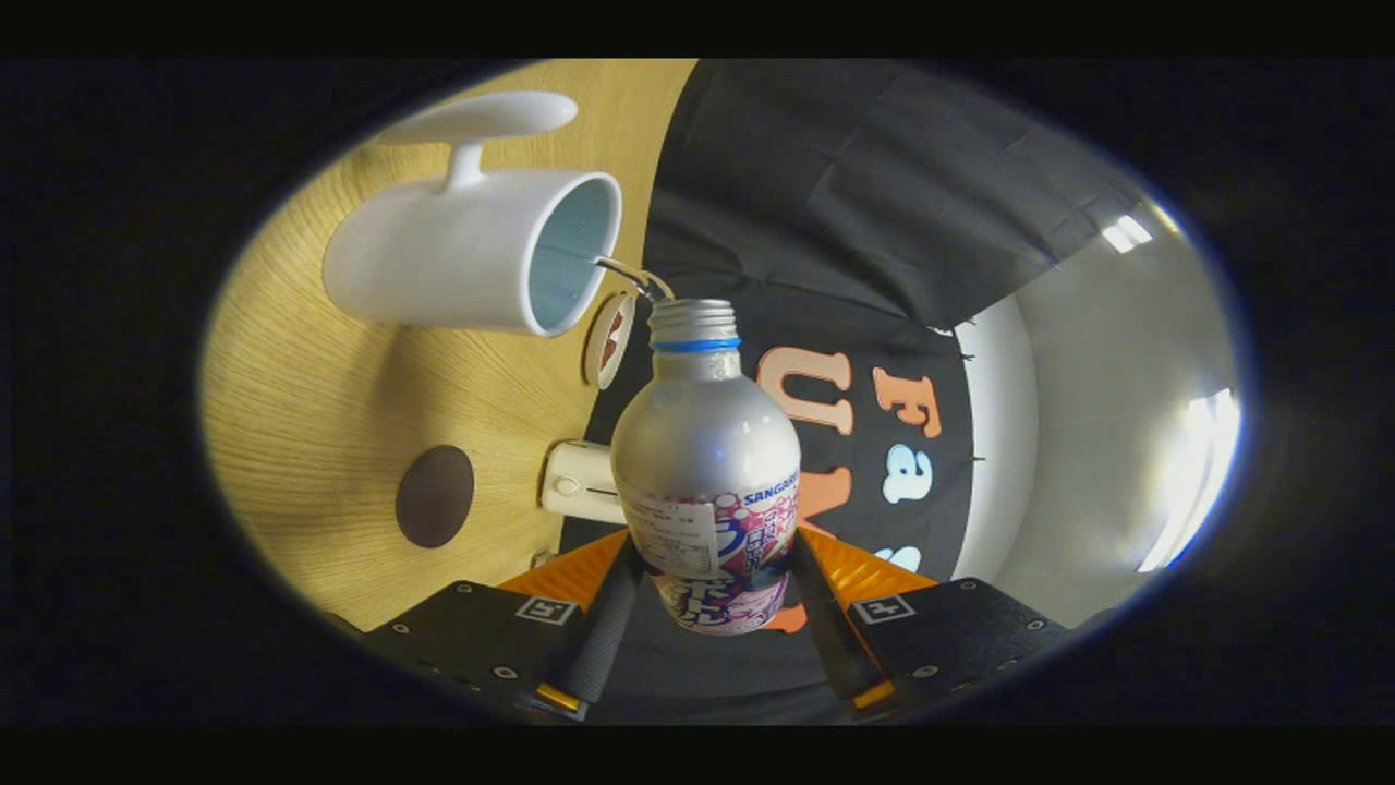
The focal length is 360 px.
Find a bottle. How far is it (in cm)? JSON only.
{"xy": [704, 445], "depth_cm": 9.9}
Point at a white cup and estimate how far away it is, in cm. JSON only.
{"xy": [476, 252], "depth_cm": 8.6}
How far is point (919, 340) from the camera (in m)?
1.072
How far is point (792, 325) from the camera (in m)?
1.016
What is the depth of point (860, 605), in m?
0.075
